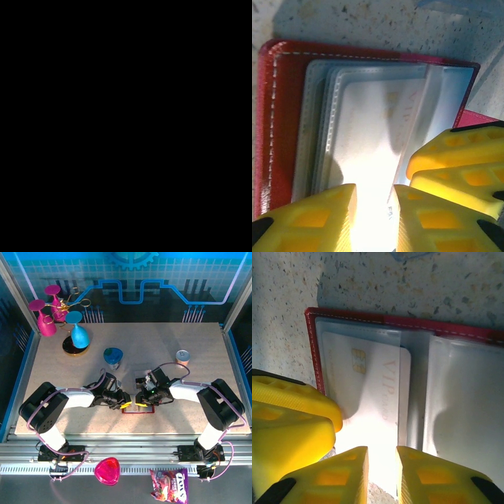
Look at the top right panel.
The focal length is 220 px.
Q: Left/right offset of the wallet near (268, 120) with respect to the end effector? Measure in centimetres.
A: left by 2.9
